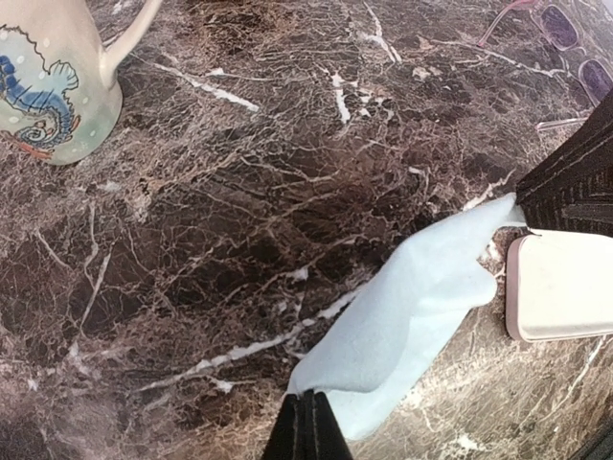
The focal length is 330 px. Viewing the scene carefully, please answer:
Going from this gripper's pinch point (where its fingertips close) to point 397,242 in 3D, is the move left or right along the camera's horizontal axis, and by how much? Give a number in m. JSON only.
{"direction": "right", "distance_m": 0.054}

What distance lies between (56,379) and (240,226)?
0.14m

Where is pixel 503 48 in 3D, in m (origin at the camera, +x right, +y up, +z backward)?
(0.193, 0.172, -0.234)

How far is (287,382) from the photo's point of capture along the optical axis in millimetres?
158

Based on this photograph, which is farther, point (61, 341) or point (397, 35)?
point (397, 35)

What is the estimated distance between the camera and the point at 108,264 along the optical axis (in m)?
0.16

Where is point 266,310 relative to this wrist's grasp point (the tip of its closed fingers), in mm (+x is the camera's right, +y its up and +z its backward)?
(-19, 13, -73)

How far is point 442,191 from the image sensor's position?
0.19 metres

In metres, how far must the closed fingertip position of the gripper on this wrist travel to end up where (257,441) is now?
0.08

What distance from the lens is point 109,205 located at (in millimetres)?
168

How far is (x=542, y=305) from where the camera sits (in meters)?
0.18

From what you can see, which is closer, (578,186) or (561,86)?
(578,186)

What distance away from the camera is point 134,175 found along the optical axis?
17.4 centimetres

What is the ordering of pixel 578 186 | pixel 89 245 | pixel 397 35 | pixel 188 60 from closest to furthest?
pixel 578 186 < pixel 89 245 < pixel 188 60 < pixel 397 35

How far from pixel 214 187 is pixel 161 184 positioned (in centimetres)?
3.1

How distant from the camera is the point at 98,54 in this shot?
13.2 cm

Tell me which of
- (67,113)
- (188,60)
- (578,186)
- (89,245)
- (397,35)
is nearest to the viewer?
(578,186)

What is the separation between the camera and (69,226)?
0.16 meters

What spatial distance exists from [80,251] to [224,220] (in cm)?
8.8

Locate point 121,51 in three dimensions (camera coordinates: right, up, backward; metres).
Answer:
(-0.090, 0.091, -0.132)

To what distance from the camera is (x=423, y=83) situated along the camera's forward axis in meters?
0.21

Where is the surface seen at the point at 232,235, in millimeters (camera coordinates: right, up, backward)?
(-35, -2, -172)

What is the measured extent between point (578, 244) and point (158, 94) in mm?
327

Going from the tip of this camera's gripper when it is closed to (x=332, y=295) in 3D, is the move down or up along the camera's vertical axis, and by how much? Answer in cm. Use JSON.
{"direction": "up", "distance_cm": 2.0}

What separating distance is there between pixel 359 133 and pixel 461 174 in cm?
7.3

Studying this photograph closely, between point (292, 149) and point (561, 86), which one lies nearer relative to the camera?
point (292, 149)

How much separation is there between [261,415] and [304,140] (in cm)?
15.5
